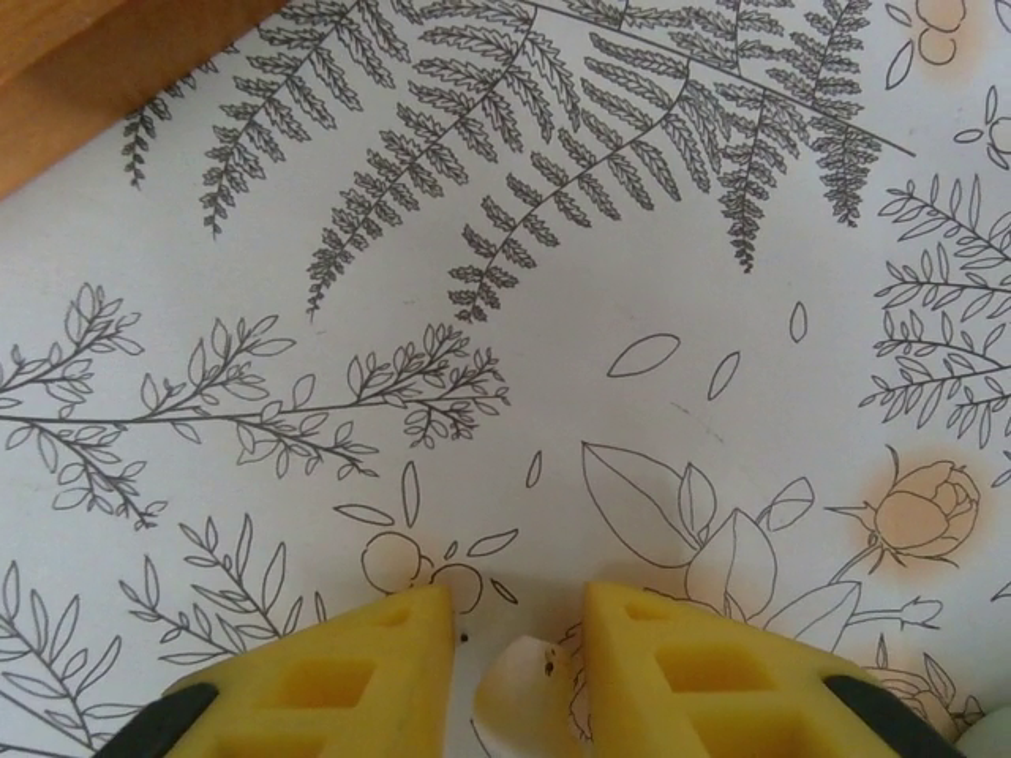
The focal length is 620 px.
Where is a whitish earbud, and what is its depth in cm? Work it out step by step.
Position in the image: (523, 703)
Edge pixels: (476, 696), (571, 696)
Apparent size = 571 - 476 = 95 px
Physical size ≈ 1.5 cm
Depth = focal length · physical size / apparent size = 620 · 1.5 / 95 = 9.8 cm
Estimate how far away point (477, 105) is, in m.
0.093
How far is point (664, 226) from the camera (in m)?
0.097
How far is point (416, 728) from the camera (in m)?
0.066
